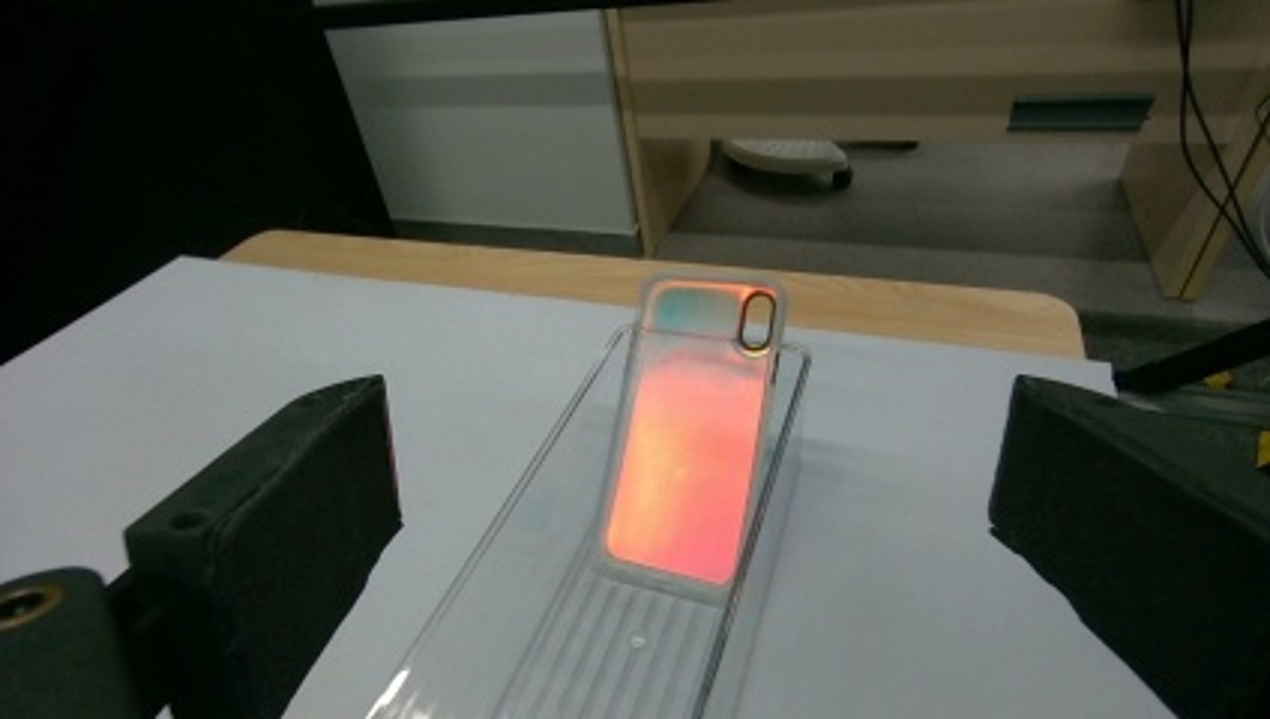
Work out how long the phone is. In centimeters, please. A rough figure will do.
In the real world, the longest dimension of the phone is about 15 centimeters.
